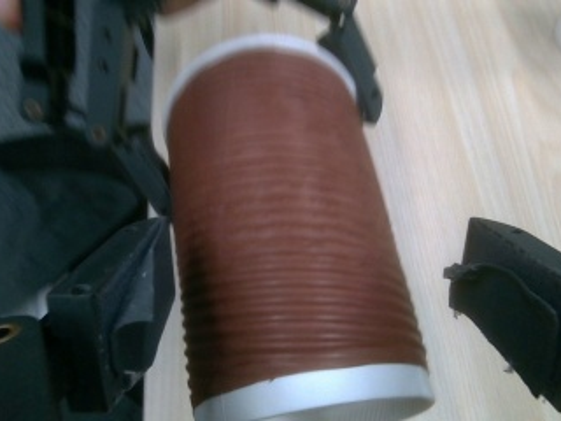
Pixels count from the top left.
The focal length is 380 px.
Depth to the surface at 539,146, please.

Roughly 23.9 centimetres from the viewpoint.

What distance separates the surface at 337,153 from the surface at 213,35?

Looks like 18.1 centimetres.

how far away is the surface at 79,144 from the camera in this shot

Close to 39.9 centimetres.

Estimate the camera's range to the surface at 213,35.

25.3 centimetres or so.

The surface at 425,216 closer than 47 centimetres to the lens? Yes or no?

yes

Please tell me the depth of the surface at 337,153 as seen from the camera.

Depth: 11.5 centimetres.

